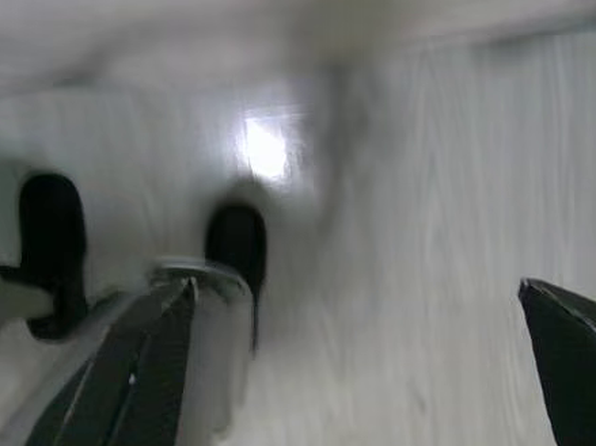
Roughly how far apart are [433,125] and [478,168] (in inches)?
2.80

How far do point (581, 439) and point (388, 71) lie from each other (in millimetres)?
547

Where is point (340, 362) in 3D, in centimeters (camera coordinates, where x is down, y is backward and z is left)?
(16.7, -65.3, -5.0)

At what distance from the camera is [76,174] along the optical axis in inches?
24.07

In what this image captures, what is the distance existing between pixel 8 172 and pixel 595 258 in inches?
26.32

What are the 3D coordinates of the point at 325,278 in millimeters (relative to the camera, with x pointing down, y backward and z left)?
(64, -633, -32)

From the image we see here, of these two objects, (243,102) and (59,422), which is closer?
(59,422)

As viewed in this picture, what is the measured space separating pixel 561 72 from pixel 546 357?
583 mm

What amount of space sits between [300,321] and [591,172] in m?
0.373

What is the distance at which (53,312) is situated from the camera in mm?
513

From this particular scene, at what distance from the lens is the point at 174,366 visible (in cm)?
9.9

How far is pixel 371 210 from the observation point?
621mm

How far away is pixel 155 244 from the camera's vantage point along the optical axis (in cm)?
62.0

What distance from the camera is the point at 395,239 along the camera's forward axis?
62.6 centimetres

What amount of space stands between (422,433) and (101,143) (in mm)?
510

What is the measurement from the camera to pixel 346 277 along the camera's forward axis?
2.078 feet

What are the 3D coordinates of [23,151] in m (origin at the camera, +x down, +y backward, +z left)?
(-0.079, -0.609, 0.300)

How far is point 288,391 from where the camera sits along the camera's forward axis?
658 millimetres

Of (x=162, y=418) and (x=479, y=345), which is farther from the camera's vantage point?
(x=479, y=345)

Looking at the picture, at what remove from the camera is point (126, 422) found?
0.253 ft

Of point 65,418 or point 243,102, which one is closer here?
point 65,418
